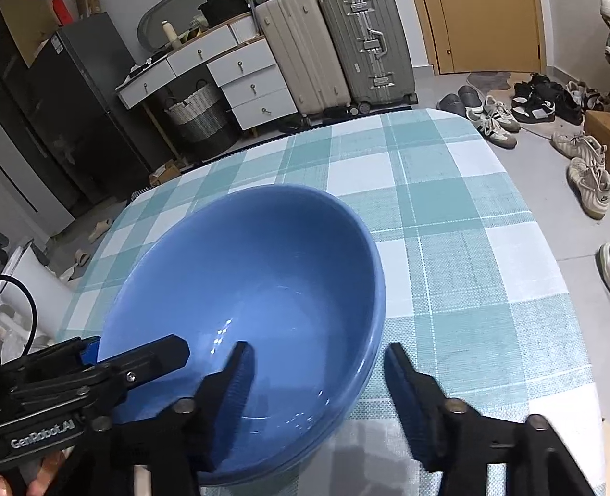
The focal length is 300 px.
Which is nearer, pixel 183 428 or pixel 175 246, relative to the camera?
pixel 183 428

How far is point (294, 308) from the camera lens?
20.2 cm

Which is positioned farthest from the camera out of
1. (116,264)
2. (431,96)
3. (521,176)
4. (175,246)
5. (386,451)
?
(431,96)

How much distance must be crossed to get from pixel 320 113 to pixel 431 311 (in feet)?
5.566

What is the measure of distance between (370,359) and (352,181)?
0.282 meters

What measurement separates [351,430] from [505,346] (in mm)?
130

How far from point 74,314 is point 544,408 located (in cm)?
71.6

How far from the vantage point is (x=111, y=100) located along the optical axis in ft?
5.230

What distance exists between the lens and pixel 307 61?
1.412 metres

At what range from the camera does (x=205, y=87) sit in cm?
165.6

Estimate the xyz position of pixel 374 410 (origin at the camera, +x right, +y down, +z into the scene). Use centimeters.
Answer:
(4.9, 11.3, 18.0)

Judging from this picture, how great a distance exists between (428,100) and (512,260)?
170.6 cm

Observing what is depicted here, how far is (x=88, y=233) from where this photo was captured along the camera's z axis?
7.024 ft

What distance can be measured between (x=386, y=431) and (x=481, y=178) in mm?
283

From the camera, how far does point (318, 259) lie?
195 mm

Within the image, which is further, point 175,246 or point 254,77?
point 254,77

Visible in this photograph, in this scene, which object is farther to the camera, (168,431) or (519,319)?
(519,319)

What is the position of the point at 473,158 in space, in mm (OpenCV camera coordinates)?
(209, -117, 315)

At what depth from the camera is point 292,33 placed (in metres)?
1.282

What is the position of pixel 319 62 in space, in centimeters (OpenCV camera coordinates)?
(7.0, -104.5, 140.9)

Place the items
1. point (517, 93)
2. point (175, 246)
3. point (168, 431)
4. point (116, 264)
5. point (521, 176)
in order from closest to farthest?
point (168, 431) → point (175, 246) → point (116, 264) → point (521, 176) → point (517, 93)

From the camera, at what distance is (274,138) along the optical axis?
177.3 centimetres

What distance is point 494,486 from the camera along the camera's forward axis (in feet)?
0.357
